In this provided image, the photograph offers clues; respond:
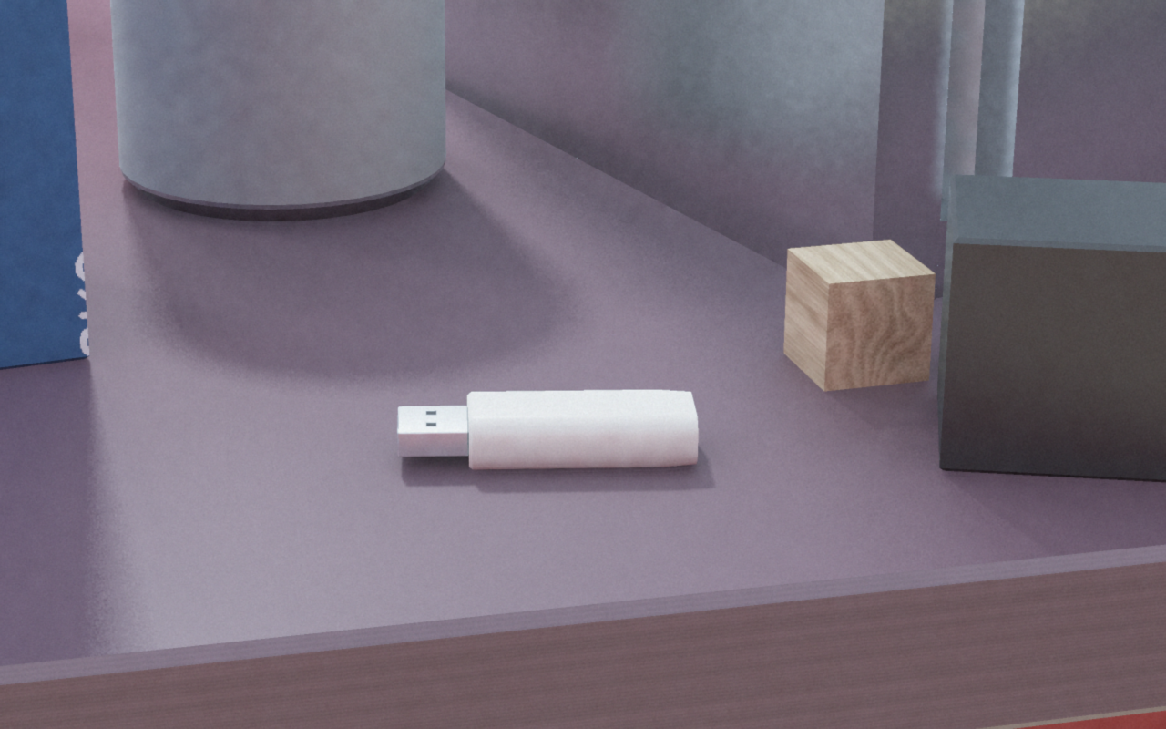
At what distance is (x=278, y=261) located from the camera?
0.541 m

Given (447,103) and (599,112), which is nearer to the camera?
(599,112)

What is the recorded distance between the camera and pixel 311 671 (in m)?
0.382

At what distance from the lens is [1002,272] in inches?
16.77

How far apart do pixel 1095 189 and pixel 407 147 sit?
17.7 cm

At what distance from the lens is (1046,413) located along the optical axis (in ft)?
1.423

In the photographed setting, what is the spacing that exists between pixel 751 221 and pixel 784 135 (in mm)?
25

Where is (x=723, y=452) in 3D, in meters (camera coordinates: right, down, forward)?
(0.024, 0.015, 0.447)

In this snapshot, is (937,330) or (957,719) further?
(937,330)

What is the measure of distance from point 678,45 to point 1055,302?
16.0 centimetres

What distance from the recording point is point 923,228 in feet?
1.690

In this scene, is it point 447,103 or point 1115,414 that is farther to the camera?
point 447,103

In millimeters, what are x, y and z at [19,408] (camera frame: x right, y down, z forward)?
(-100, 8, 463)

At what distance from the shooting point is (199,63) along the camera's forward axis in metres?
0.553

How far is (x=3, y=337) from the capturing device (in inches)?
18.84

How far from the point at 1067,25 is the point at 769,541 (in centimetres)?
14.3

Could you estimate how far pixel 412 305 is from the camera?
1.694 feet
